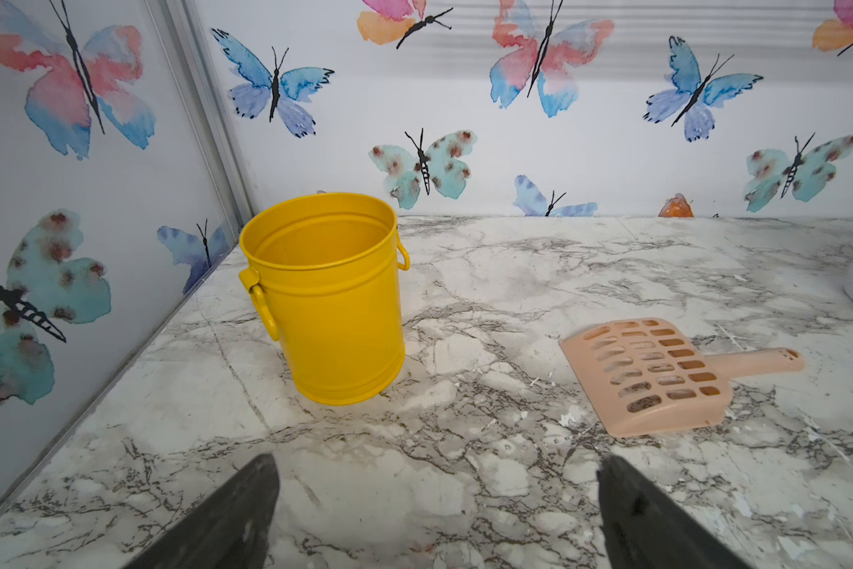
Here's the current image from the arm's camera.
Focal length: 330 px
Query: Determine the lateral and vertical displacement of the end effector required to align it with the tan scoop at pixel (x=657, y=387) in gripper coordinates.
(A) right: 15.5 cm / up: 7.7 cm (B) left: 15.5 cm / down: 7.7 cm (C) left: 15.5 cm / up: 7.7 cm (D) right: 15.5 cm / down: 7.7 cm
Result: D
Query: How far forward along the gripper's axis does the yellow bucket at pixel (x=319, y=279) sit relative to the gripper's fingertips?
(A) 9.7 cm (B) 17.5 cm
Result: A
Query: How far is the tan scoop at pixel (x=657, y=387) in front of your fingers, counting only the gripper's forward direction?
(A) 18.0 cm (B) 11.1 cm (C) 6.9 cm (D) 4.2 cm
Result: B
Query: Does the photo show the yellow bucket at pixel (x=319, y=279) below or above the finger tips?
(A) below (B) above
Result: B
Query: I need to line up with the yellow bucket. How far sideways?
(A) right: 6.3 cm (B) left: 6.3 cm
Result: B
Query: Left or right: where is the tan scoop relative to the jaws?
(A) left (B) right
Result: B
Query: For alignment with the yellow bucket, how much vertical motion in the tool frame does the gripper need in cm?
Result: up: 0.9 cm
